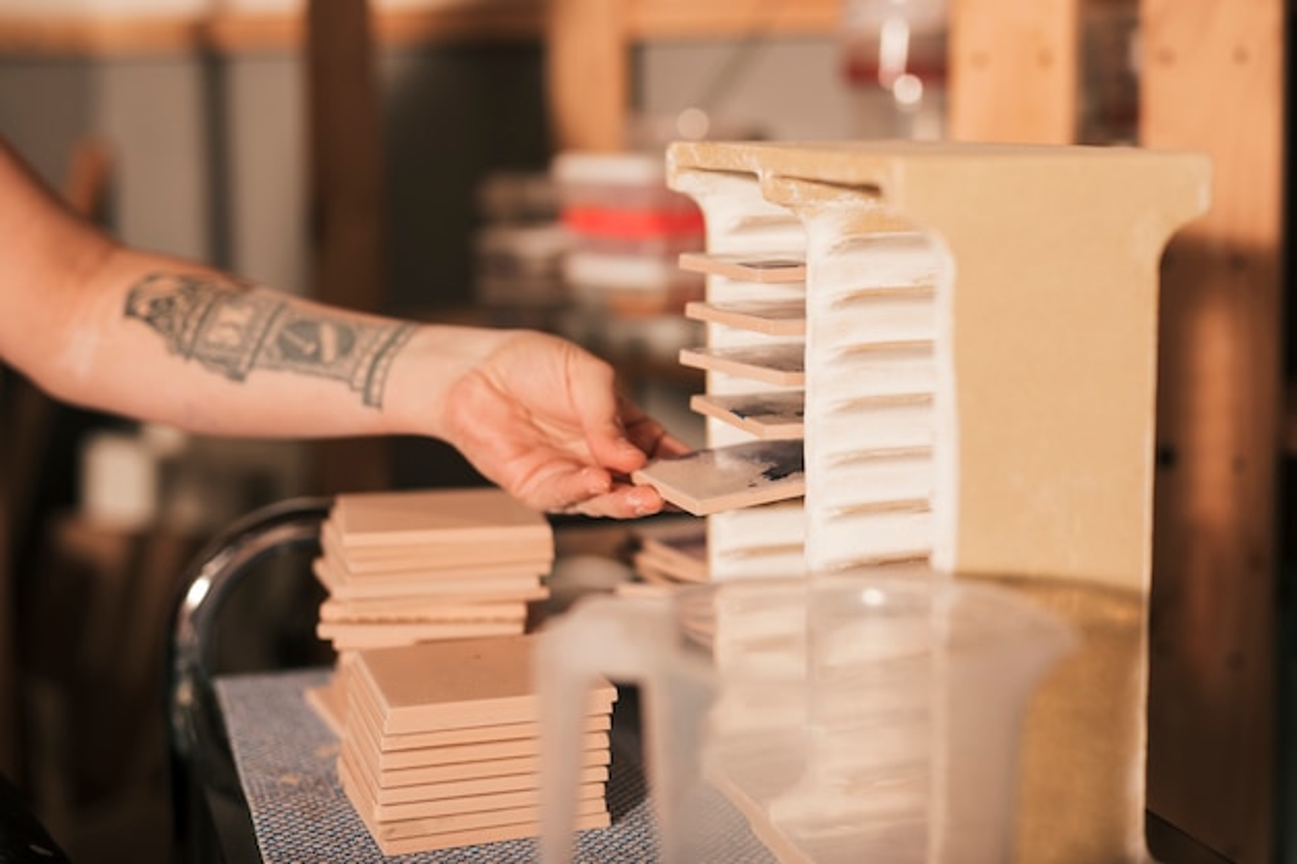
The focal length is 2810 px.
* **the stack of square tiles at <456, 744> grip opening:** 4.3 inches
* **the stack of square tiles at <456, 744> distance from viewpoint:** 45.3 inches
